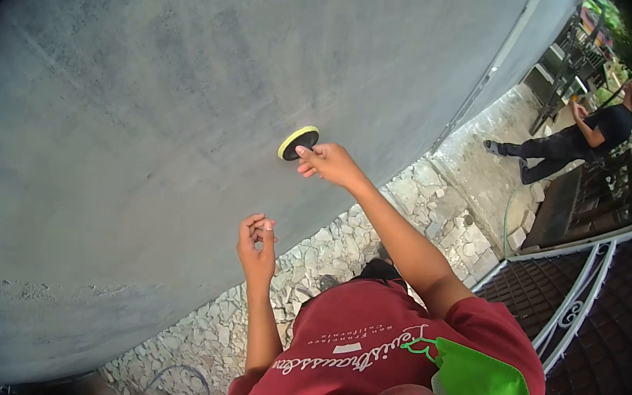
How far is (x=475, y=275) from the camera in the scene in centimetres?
145.9

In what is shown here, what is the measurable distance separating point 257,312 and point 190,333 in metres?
1.37

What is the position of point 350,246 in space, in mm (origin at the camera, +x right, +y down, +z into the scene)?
(225, 321, 1555)

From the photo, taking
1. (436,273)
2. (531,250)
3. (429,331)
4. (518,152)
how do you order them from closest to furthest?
1. (429,331)
2. (436,273)
3. (531,250)
4. (518,152)

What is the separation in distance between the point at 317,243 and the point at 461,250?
3.513 feet

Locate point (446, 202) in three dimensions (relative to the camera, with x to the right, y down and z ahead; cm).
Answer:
(94.7, 2.6, 158.4)

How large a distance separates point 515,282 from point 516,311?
1.243ft

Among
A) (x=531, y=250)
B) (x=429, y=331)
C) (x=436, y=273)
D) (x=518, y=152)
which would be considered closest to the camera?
(x=429, y=331)

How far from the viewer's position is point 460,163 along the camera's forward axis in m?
1.62

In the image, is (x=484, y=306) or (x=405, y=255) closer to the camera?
(x=484, y=306)

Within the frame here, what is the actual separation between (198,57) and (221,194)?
0.30 metres

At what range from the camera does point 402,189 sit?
64.87 inches

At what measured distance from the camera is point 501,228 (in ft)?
4.89

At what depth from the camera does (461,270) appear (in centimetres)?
150.0

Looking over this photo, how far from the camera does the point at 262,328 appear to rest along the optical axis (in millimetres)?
422

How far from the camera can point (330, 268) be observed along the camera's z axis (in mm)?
1525

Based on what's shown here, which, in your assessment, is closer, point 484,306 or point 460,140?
point 484,306

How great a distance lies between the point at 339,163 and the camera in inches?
17.29

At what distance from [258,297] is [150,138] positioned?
0.34m

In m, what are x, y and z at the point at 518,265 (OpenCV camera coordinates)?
(1.416, 0.446, 1.194)

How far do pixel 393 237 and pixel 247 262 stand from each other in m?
0.27

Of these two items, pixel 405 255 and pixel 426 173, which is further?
pixel 426 173

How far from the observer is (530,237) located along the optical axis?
1.36 metres
